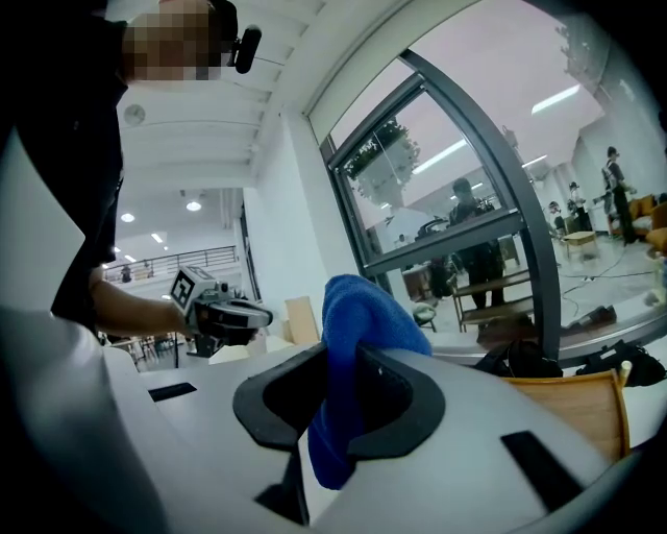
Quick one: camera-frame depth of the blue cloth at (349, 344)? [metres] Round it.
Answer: approx. 0.09 m
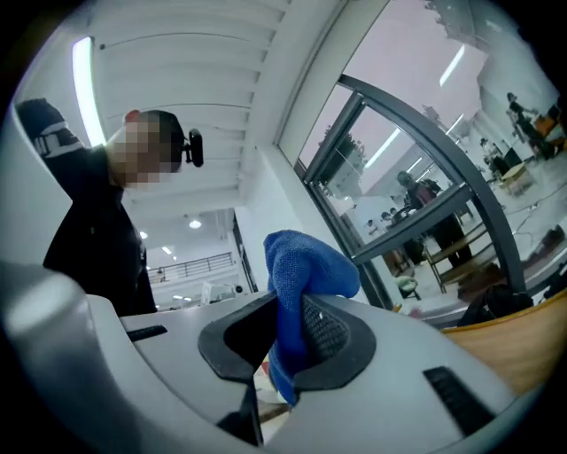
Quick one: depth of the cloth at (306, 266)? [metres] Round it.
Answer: approx. 0.10 m
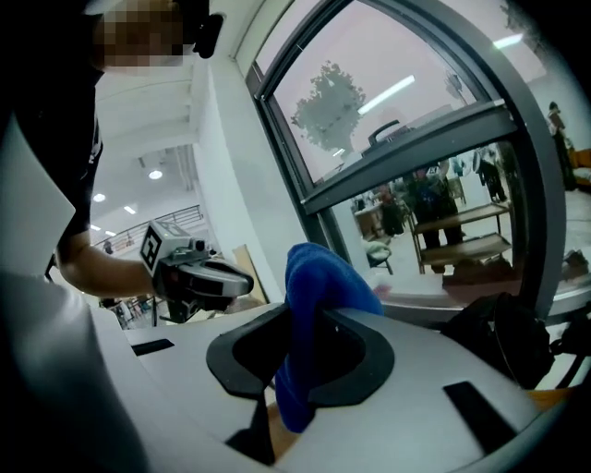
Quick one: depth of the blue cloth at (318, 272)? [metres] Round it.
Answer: approx. 0.10 m
